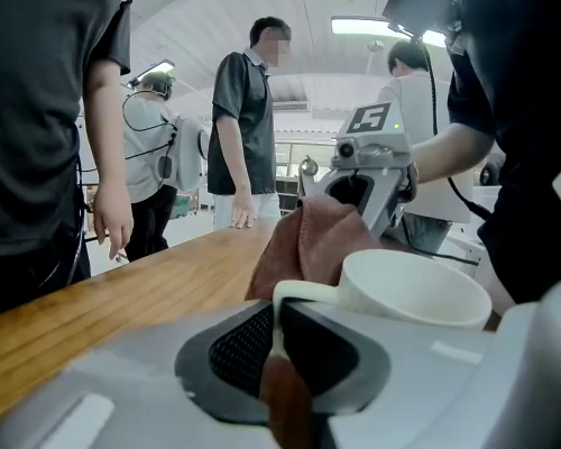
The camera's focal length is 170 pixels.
The surface at (181, 202) vs the surface at (228, 228), which is nearer the lens? surface at (228, 228)
Is the surface at (207, 109) further away from the camera than the surface at (321, 292)? Yes
am i right that the surface at (361, 122) is further from camera than the surface at (337, 71) No
Is the surface at (140, 312) less than 8 centimeters away from where the picture was taken? No
